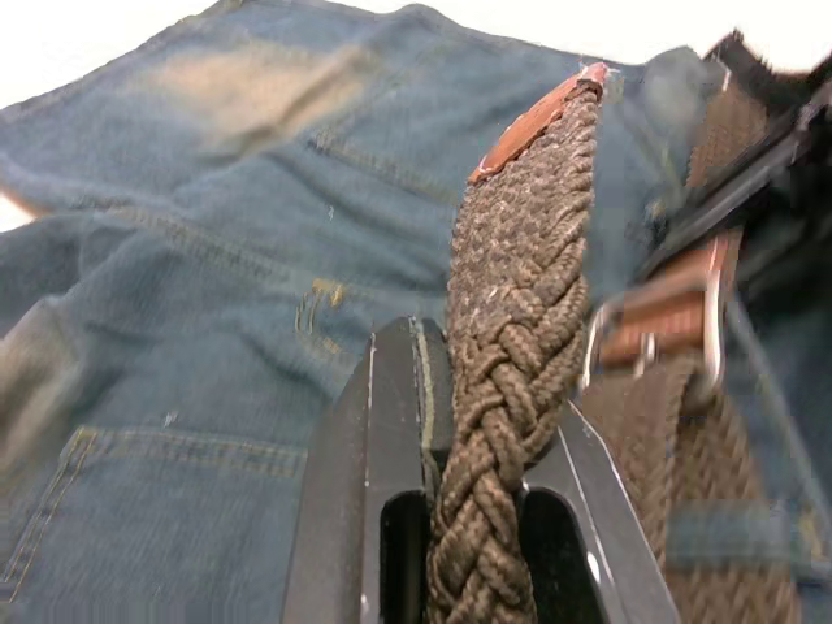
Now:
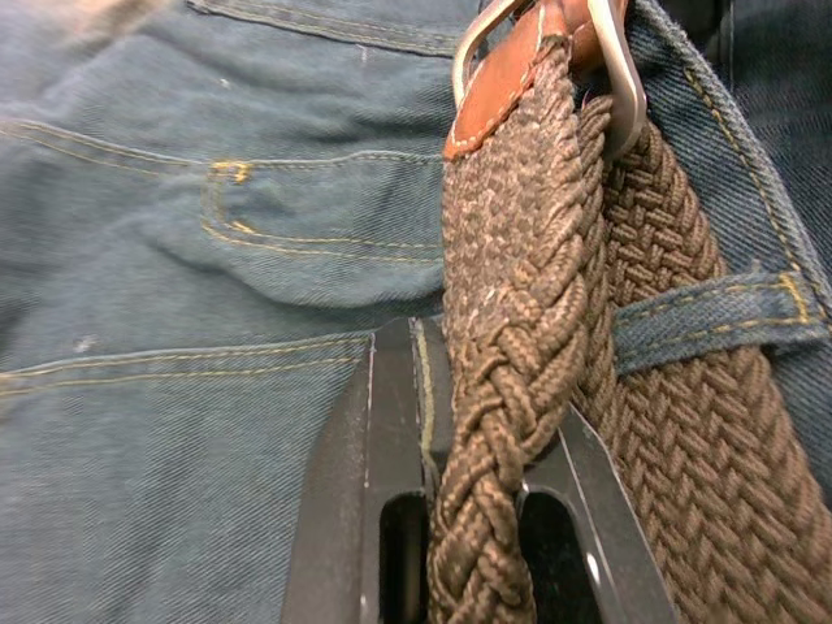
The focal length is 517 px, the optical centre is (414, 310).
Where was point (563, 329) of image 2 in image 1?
moved
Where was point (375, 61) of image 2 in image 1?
hidden
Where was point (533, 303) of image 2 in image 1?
moved
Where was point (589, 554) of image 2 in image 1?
on the gripper
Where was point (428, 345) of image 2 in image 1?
on the gripper
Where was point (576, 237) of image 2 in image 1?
on the gripper
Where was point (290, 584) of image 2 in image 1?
on the gripper
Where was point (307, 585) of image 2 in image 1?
on the gripper
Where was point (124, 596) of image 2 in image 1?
out of view
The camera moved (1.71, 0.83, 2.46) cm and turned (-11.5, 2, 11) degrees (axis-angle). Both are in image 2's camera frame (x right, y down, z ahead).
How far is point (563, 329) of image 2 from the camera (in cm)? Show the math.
Match in image 1: it moved, so can't triangulate
Estimated depth ~ 6.3 cm
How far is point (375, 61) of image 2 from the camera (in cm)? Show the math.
Match in image 1: hidden, so can't triangulate
Estimated depth ~ 19.7 cm
